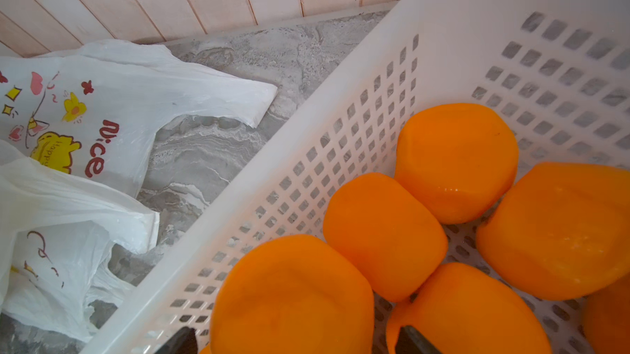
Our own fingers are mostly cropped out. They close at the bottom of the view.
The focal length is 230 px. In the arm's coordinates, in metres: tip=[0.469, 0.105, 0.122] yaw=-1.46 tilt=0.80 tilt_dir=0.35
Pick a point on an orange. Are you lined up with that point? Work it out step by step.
Orange: at (292, 297)
Where the gripper would land if it went straight down: (300, 340)
Offset right in the picture ≈ -0.002 m
Offset up in the picture ≈ 0.015 m
Picture right, in the arm's axes = (cos(yaw), sin(yaw)) = (cos(-1.46), sin(-1.46)) = (0.111, -0.994)
Picture up, in the arm's axes = (-sin(yaw), cos(yaw)) = (0.994, 0.111)
Move = offset right × picture right + offset up × picture up = -0.002 × (0.111, -0.994) + 0.015 × (0.994, 0.111) = (0.015, 0.004) m
New position = tip + move = (0.469, 0.105) + (0.015, 0.004) = (0.484, 0.109) m
Distance to move = √(0.015² + 0.004²) = 0.016 m
Lined up (within 0.02 m)? 0.016 < 0.02, so yes
